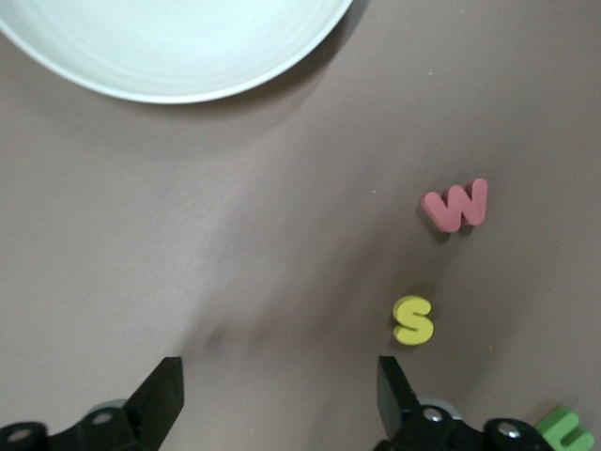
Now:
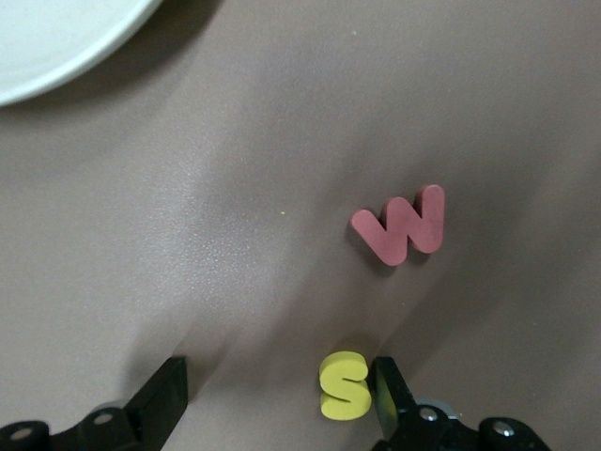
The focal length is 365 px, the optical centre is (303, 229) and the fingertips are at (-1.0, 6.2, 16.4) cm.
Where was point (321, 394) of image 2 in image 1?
[396, 325]
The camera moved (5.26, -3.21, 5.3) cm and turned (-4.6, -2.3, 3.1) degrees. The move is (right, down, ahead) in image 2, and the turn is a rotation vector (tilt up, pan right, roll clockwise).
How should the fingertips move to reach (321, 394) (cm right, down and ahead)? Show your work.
Same point in image 1: (396, 325)
Lens distortion: small
Corrected for the turn = (396, 325) rotated by (4.6, 2.3, -3.1) degrees = (414, 290)
Disparity in y = 290 - 394 = -104 px
Pixels from centre = 290 - 229 = 61 px
Depth = (focal length × move down - pixels from centre × move ahead) / disparity = (365 × (-3.21) - 61 × 5.3) / (-104) = (-1171.65 - 323.3) / (-104) = -1494.95 / (-104) = 14.4 cm
Right of the camera = (x - centre x) × depth / focal length = (321 - 303) × 14.4 / 365 = 0.7 cm
Down from the camera = (y - centre y) × depth / focal length = (394 - 229) × 14.4 / 365 = 6.5 cm
Offset = (right, down, depth) - fingertips = (0.7, 6.5, 14.4) - (-1.0, 6.2, 16.4) = (1.7, 0.3, -2.0) cm
Between the fingers? yes
